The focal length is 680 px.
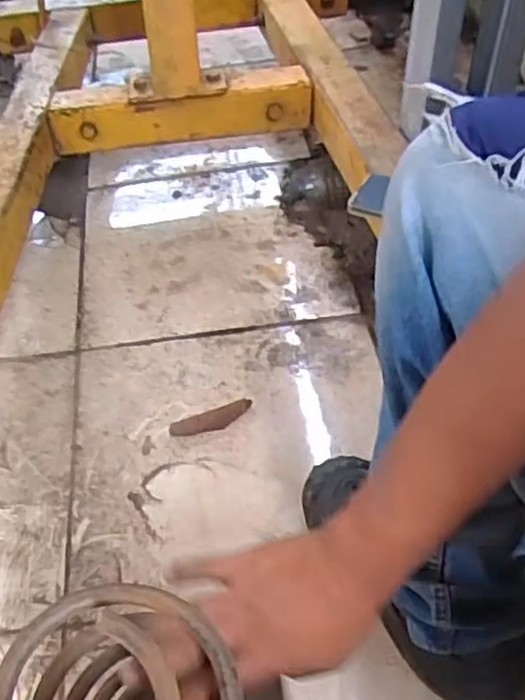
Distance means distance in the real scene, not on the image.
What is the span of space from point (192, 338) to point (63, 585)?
0.385 metres

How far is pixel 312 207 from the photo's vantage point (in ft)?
3.660

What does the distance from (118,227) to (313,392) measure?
0.475 meters

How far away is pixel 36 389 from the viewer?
88.1cm

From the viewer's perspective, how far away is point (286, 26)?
1.212 m

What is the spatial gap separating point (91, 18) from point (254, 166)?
0.388 m

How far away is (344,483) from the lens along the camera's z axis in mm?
703

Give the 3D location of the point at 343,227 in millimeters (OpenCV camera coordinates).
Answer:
(120, -182, 1086)

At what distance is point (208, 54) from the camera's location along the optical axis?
1505mm

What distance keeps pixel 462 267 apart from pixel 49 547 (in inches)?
20.85

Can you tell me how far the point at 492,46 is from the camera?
91.9 cm

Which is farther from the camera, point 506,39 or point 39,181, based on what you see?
point 39,181

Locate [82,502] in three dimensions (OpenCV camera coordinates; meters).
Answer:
(-0.208, 0.177, 0.762)

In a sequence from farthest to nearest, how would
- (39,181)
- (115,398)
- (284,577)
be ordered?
(39,181) > (115,398) > (284,577)

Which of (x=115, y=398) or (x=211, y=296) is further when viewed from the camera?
(x=211, y=296)

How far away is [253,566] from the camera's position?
43.4 cm

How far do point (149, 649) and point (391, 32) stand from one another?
143.1 cm

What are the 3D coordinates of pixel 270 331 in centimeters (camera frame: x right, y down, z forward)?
(0.8, -2.2, 95.7)

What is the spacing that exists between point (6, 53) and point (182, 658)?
1.267m

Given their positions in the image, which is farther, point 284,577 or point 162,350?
point 162,350

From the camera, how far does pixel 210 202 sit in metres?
1.155

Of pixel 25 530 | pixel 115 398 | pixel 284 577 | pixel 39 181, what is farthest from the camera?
pixel 39 181

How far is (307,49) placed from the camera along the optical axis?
114.7 centimetres
